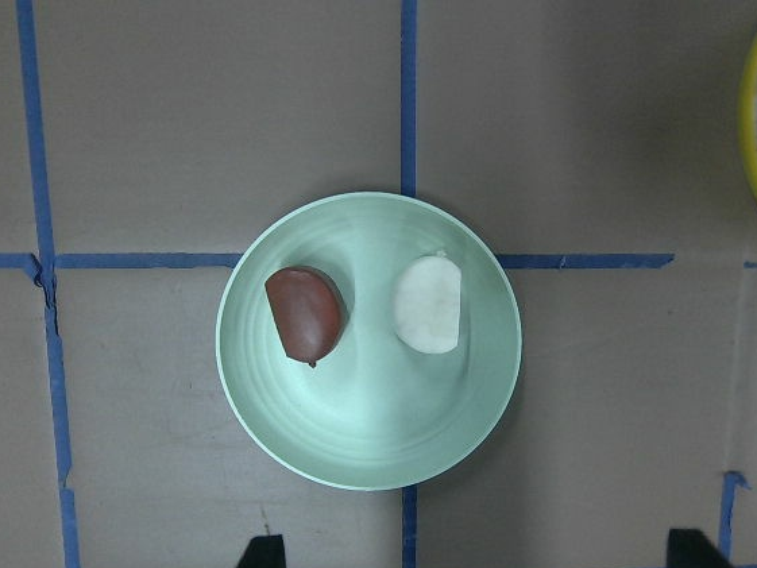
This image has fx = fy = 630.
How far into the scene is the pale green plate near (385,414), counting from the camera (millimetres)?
442 millimetres

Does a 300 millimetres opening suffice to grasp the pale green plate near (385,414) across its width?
yes

